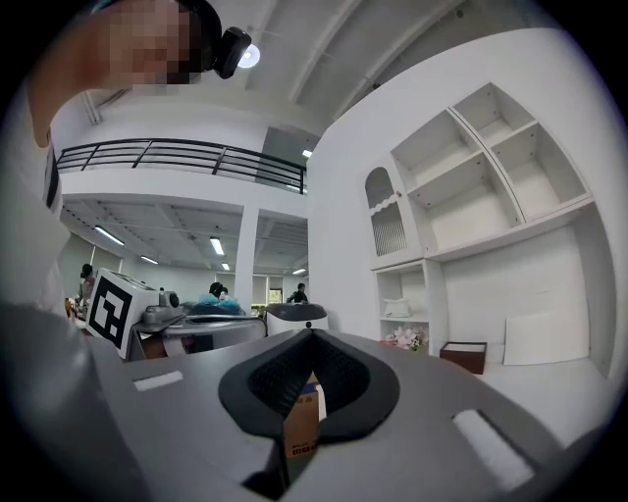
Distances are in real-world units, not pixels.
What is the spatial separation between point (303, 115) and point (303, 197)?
2872mm

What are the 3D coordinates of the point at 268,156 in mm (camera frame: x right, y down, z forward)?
(-906, -1856, 2523)

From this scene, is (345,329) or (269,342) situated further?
(345,329)

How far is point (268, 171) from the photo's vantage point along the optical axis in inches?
97.72

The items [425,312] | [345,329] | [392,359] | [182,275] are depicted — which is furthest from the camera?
[182,275]

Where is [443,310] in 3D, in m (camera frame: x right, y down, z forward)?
(0.616, 0.282, 0.556)

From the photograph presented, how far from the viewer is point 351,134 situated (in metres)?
1.48

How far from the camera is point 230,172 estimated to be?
218.4cm

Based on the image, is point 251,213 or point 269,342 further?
point 251,213

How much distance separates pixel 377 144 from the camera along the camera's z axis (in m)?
1.11

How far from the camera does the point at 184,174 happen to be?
1607 mm

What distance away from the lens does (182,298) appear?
401.6 centimetres

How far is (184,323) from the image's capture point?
0.12 m

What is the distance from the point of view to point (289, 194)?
7.570 ft

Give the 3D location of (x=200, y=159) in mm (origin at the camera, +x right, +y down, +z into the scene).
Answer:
(-1984, -1608, 1947)

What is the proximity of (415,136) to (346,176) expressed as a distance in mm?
938

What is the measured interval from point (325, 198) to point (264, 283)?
444.3 cm

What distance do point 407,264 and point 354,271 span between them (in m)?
0.65

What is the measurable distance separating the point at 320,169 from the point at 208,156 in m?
2.02

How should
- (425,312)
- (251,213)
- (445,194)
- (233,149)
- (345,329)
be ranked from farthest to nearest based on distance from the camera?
(233,149), (251,213), (345,329), (425,312), (445,194)

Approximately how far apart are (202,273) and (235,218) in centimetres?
364.9

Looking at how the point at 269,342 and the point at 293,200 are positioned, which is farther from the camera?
the point at 293,200

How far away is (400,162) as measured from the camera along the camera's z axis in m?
0.77
